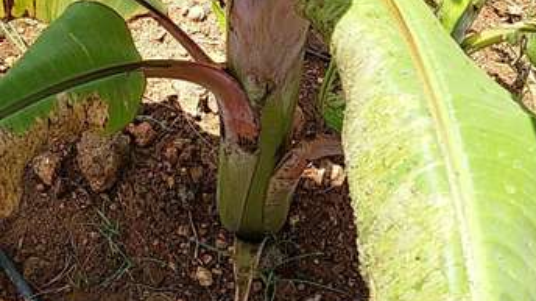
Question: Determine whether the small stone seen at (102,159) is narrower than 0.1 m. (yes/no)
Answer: Yes

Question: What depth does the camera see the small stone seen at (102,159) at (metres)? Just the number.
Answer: 1.6

